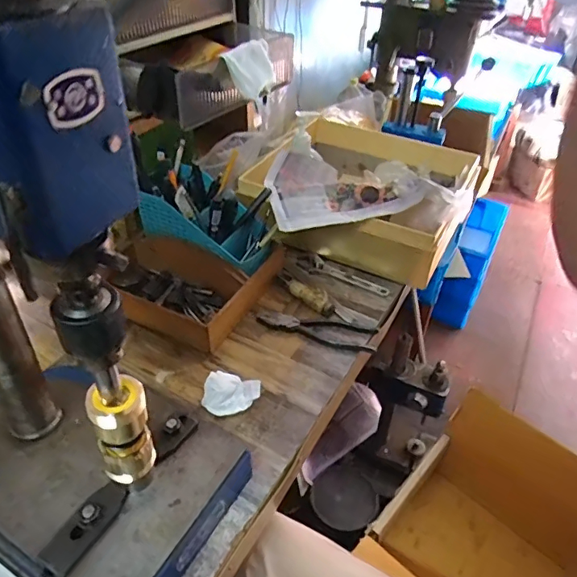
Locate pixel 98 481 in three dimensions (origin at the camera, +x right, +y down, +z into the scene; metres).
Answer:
(-0.165, 0.168, 0.430)

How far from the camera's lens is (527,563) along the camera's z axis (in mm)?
893

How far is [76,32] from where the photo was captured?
0.683 feet

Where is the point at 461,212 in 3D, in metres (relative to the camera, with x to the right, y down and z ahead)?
(0.232, -0.102, 0.664)

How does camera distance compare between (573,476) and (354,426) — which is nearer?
(573,476)

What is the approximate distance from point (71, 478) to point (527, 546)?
2.782ft

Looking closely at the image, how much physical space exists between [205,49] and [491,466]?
829 mm

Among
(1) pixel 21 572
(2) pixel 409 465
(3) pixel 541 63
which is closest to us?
(1) pixel 21 572

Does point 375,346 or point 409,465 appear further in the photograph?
point 409,465

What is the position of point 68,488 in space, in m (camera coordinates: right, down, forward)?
(-0.188, 0.172, 0.425)

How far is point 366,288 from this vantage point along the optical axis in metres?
0.714

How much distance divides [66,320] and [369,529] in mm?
673

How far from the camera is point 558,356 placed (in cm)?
159.4

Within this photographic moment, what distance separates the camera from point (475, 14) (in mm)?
1395

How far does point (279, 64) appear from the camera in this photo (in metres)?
0.753

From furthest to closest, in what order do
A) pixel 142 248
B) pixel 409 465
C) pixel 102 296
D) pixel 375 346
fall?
pixel 409 465, pixel 142 248, pixel 375 346, pixel 102 296

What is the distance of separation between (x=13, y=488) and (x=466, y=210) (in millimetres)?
597

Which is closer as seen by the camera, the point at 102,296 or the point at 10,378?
the point at 102,296

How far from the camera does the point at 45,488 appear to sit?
0.425 m

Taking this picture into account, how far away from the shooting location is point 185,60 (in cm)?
78.0

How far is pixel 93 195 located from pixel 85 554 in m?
0.295

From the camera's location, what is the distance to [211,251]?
64.9cm

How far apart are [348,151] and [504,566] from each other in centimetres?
81.1
